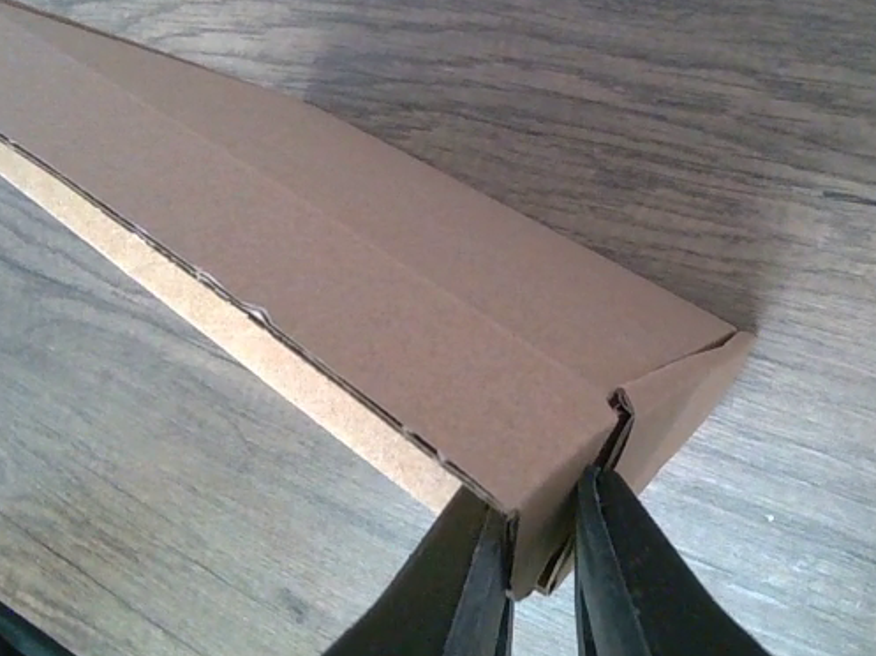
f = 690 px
how far is the box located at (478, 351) off the gripper centerline, left or right? 1.0 centimeters to the left to line up with the box.
How far should the end effector advance along its axis to be level with the box? That'd be 1.6 centimeters.
Using the camera on my hand, how far up or down is the box from where I point? Offset is 1.6 centimeters up.
